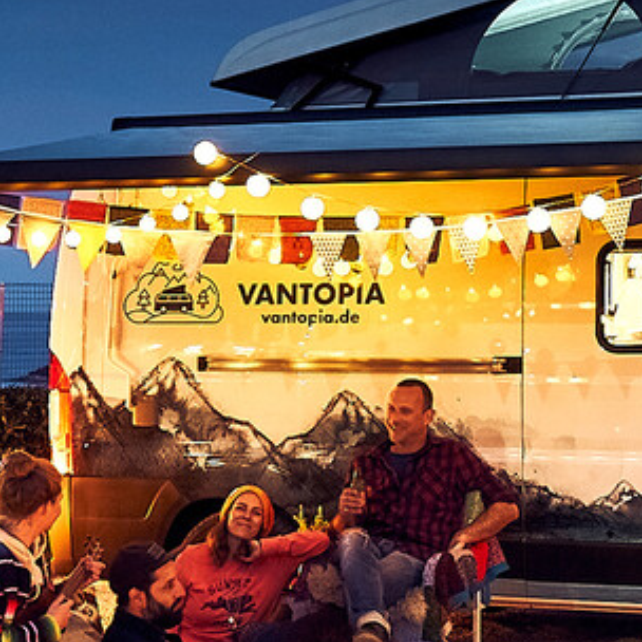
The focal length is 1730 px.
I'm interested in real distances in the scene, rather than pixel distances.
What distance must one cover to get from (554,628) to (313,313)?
205cm

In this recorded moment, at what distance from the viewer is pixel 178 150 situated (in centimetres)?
655

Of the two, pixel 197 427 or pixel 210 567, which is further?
pixel 197 427

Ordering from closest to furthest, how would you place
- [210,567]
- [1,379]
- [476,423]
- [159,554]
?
[159,554] → [210,567] → [476,423] → [1,379]

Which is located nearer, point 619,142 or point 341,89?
point 619,142

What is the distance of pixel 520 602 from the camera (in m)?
7.33

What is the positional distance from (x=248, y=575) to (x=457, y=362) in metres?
1.60

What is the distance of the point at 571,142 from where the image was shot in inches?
245

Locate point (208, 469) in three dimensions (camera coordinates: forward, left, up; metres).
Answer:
(7.70, 0.50, -0.66)

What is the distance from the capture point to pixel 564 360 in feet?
24.1

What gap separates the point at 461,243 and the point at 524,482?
3.95ft

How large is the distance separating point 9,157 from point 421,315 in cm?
194

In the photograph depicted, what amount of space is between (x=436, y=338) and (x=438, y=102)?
139 cm

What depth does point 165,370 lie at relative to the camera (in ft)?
25.4

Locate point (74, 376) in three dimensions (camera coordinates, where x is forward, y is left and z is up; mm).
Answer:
(7824, 1119, -256)

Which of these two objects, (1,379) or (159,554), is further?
(1,379)

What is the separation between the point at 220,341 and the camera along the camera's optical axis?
25.4ft

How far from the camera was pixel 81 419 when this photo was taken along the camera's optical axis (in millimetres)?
7777

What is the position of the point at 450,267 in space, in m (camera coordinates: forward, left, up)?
(7.51, -0.56, 0.23)

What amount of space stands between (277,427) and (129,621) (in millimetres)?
2550

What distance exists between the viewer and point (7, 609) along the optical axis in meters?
4.88

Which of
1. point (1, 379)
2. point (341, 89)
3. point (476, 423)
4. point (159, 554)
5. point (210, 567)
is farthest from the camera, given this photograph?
point (1, 379)

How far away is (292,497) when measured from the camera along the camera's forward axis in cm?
765
